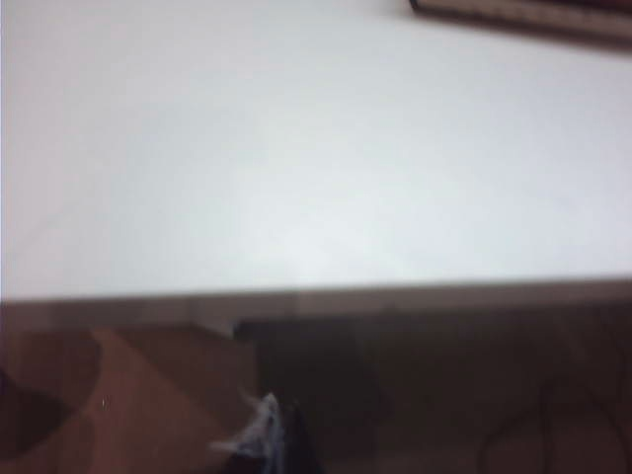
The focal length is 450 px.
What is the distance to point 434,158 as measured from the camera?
250mm

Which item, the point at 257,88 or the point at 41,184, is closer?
the point at 41,184

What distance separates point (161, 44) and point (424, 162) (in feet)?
0.554

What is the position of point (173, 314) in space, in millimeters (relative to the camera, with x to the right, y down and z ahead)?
(-61, 31, 182)

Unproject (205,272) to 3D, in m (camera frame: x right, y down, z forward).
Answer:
(-0.048, 0.014, 0.182)

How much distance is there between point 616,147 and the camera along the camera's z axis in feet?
0.944

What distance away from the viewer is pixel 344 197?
0.220 metres

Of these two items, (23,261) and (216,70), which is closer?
(23,261)

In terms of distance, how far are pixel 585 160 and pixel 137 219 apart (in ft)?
0.834

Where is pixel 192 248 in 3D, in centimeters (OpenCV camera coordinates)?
(-5.5, 0.4, 18.8)

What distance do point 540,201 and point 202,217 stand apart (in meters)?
0.177

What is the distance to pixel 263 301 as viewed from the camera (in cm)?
18.6

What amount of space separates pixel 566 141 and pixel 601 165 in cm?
2.5

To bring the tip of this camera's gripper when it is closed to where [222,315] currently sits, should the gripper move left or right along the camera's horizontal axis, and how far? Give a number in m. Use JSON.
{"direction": "left", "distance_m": 0.033}

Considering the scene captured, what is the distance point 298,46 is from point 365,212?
13.9 cm

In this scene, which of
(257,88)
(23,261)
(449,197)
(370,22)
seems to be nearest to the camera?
(23,261)

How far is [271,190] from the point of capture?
21.4cm

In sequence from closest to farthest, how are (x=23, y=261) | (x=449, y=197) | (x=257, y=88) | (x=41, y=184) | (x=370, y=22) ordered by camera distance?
(x=23, y=261) → (x=41, y=184) → (x=449, y=197) → (x=257, y=88) → (x=370, y=22)

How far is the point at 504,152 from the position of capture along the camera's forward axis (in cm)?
26.4

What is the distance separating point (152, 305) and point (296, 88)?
0.504ft

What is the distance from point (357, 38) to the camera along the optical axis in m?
0.311

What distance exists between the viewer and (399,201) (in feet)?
0.739

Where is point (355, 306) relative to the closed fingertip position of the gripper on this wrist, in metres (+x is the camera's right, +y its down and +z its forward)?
(0.023, -0.008, 0.103)

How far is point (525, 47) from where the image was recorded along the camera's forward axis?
13.60 inches

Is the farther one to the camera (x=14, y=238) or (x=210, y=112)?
(x=210, y=112)

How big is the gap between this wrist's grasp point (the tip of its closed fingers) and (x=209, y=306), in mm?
95
